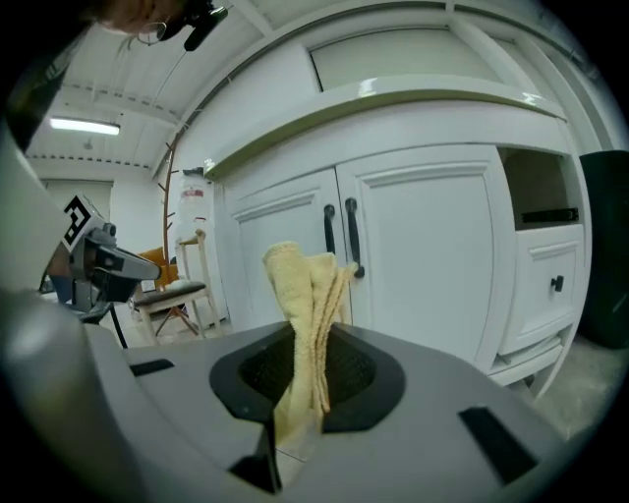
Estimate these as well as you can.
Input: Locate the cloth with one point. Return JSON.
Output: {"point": [306, 295]}
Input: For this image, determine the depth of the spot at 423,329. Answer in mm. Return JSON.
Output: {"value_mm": 196}
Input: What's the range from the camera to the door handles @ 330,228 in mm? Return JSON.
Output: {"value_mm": 228}
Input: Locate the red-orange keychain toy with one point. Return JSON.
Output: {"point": null}
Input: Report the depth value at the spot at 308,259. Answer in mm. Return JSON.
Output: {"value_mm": 103}
